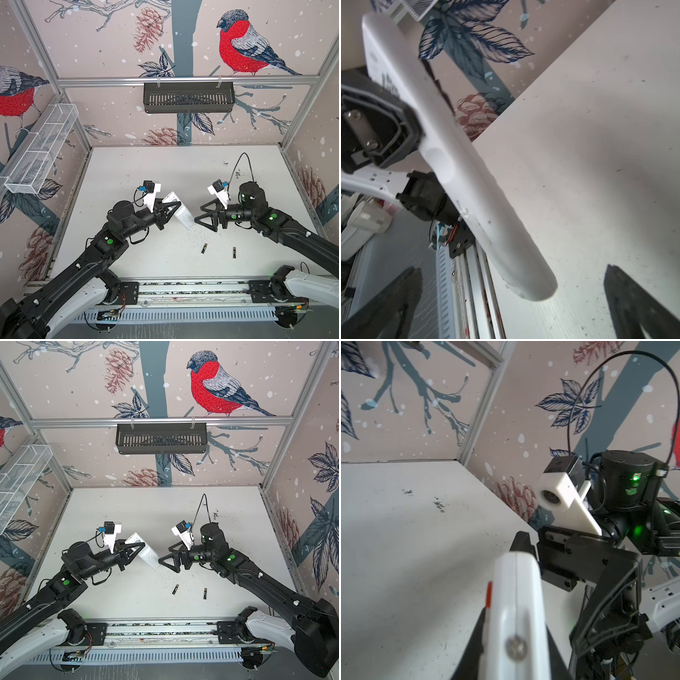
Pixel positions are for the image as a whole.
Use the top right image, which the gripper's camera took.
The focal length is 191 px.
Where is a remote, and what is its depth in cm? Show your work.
Location: (477, 191)
Edges: (362, 18), (544, 299)
Size in the image = sqrt((544 - 362)^2 + (299 - 18)^2) = 335 px
Physical size: about 17.5 cm
Distance = focal length * physical size / size in the image = 191 * 17.5 / 335 = 10.0 cm
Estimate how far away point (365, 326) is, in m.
0.061
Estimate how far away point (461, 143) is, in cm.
10.4
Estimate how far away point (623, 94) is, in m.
0.386
